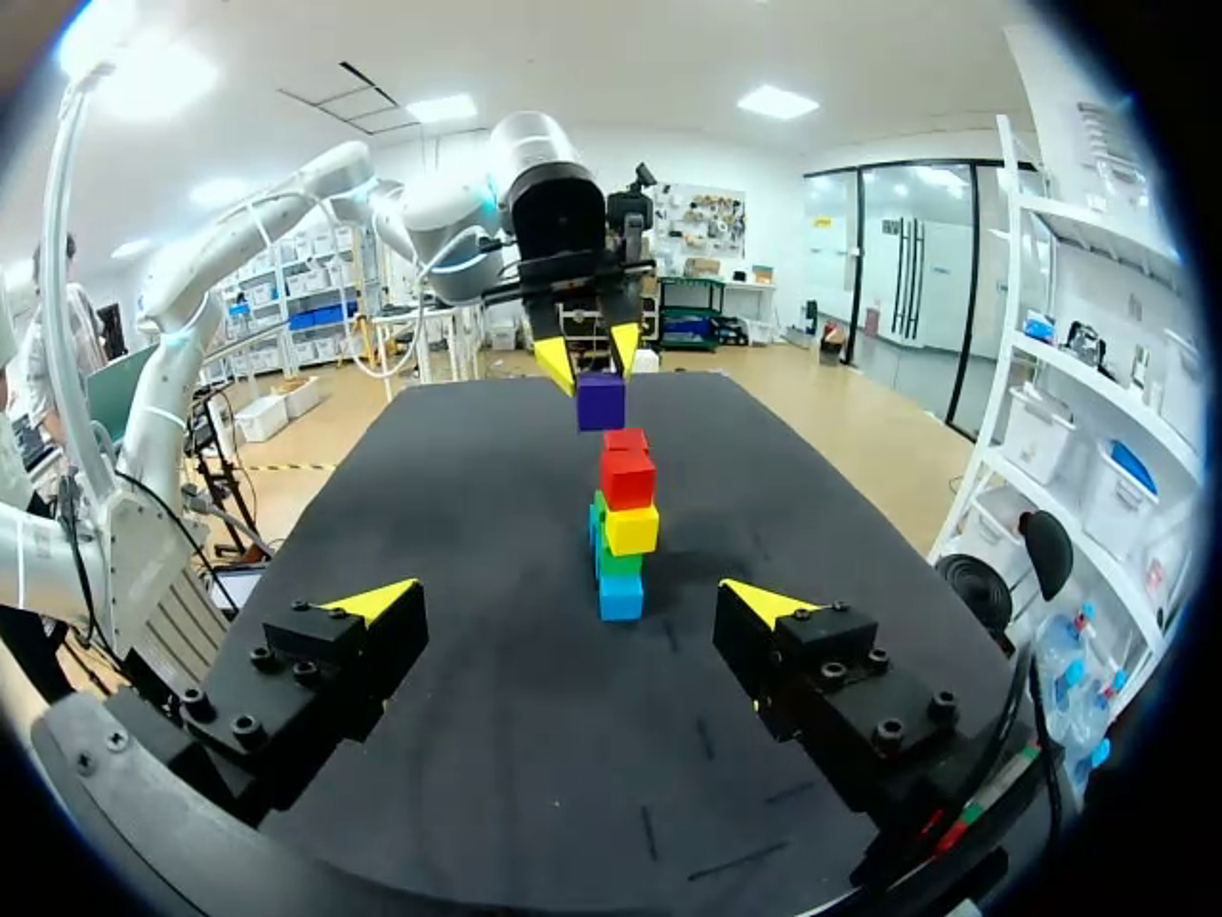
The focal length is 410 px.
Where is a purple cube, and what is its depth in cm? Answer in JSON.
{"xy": [600, 390], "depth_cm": 24.3}
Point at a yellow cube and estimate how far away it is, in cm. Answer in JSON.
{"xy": [631, 530], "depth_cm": 26.3}
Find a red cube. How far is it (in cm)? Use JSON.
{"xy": [631, 476], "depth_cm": 25.6}
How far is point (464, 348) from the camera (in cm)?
303.3
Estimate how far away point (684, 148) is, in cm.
354.2
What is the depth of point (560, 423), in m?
0.61
